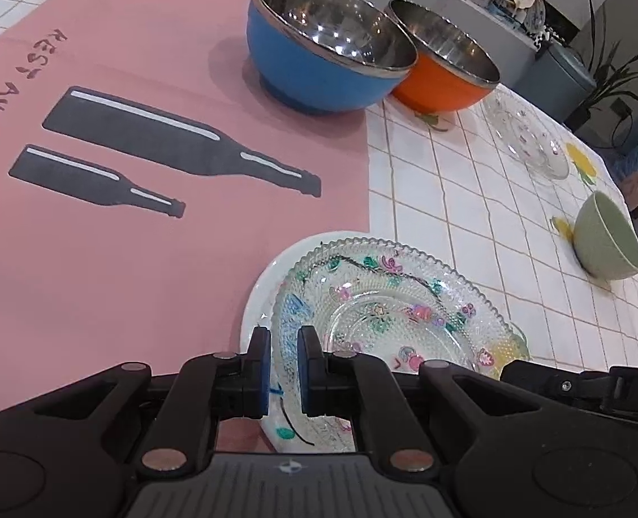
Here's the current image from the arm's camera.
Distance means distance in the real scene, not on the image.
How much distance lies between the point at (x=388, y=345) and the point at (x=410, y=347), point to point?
Roughly 14 millimeters.
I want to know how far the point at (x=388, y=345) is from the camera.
Roughly 212 millimeters.
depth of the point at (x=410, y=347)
Roughly 217 millimeters.
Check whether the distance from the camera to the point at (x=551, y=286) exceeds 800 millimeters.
No.
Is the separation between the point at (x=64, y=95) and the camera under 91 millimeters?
No.
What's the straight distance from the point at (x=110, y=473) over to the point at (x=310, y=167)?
Roughly 243 millimeters.
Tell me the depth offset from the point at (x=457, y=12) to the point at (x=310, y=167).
Roughly -1059 millimeters.
